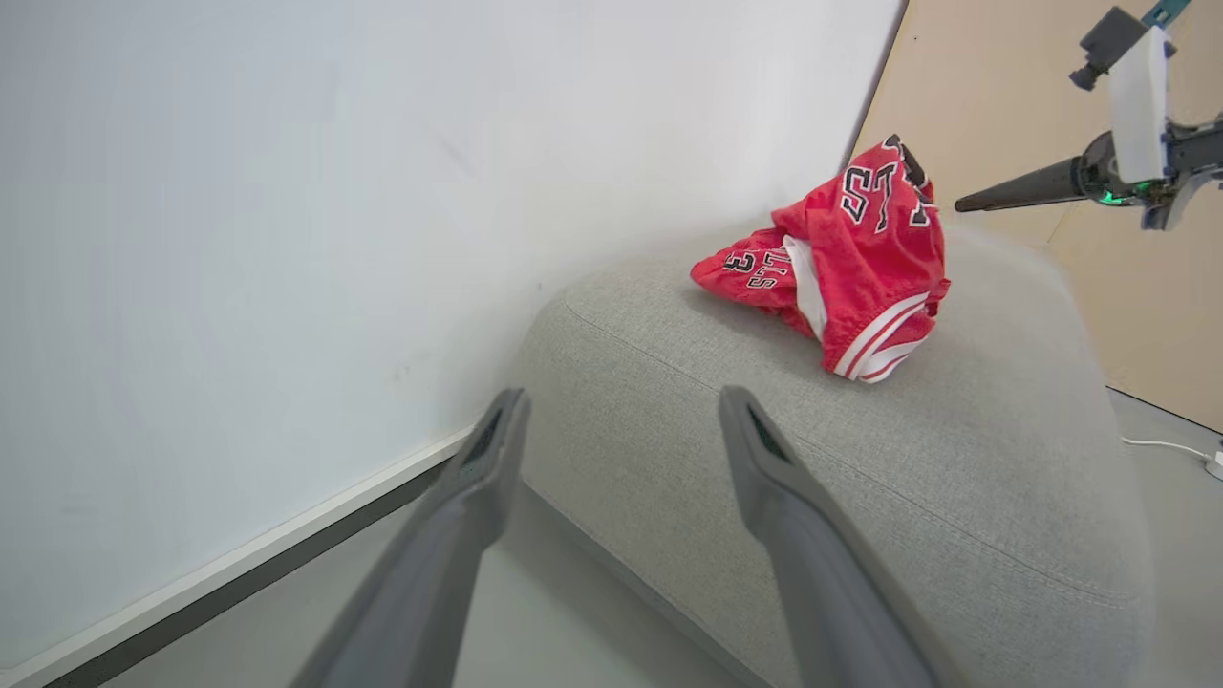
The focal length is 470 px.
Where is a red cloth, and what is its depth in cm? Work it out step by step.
Location: (838, 270)
Edge pixels: (794, 205), (899, 361)
Apparent size = √((899 - 794)² + (361 - 205)²) = 188 px
Physical size ≈ 15.5 cm
Depth = focal length × physical size / apparent size = 470 × 15.5 / 188 = 38.8 cm
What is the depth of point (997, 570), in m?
0.291
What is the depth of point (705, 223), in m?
0.952
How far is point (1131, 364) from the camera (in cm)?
115.7
